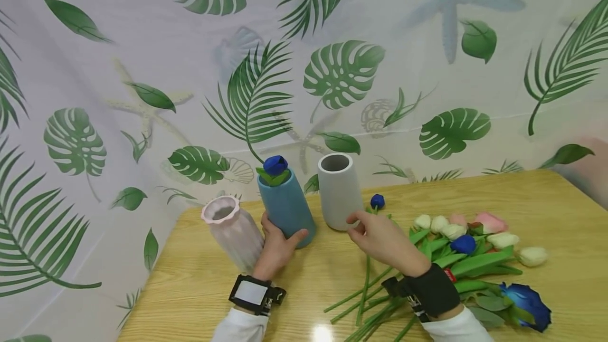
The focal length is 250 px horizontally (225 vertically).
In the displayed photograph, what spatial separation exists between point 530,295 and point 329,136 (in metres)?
0.438

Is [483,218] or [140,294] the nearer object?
[483,218]

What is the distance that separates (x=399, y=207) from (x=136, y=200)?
618mm

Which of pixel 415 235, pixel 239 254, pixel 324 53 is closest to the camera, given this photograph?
pixel 324 53

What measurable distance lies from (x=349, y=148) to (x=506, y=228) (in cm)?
34.7

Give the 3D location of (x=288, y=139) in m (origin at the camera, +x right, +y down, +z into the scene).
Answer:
(-0.016, -0.078, 0.557)

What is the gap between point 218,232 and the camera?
0.427m

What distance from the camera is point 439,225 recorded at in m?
0.511

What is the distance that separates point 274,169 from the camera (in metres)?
0.360

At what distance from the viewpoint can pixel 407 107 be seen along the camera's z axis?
0.485 metres

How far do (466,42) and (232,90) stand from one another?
0.409m

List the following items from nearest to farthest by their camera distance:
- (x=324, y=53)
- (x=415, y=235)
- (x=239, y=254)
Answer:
(x=324, y=53) < (x=239, y=254) < (x=415, y=235)

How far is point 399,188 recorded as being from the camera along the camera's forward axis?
0.650 m

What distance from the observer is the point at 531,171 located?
0.621 metres

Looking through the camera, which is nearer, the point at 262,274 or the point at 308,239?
the point at 262,274

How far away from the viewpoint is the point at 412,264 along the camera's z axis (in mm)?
336

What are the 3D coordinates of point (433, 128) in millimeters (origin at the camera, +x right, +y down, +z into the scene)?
(293, -100, 523)

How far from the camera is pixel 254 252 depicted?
0.486 m

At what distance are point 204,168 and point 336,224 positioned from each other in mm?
363

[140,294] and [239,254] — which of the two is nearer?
[239,254]

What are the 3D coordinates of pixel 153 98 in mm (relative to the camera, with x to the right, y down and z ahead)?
(-282, -157, 487)

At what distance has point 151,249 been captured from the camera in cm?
60.1

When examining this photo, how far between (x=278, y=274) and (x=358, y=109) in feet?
1.372
